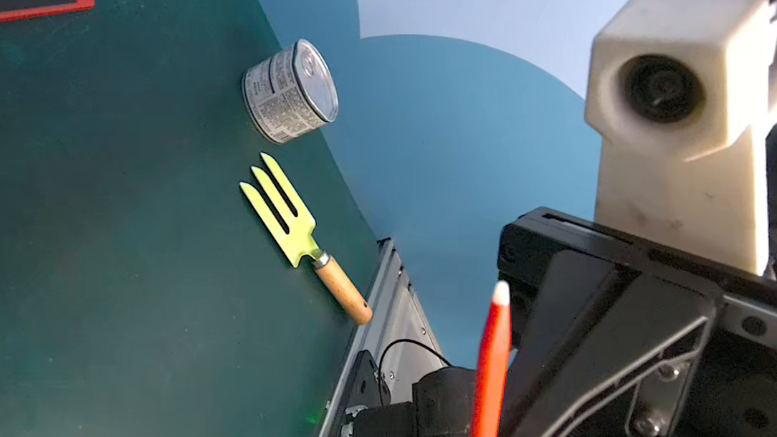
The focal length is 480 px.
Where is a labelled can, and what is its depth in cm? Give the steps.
Pixel: (287, 84)
Opposite edges: (249, 112), (330, 74)
Apparent size = √((330 − 249)² + (112 − 74)²) = 89 px
Actual size ≈ 8.5 cm
Distance from the camera = focal length × actual size ÷ apparent size = 480 × 8.5 ÷ 89 = 45.8 cm
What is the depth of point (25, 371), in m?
0.22
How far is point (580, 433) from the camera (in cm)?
14.5
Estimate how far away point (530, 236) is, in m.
0.18
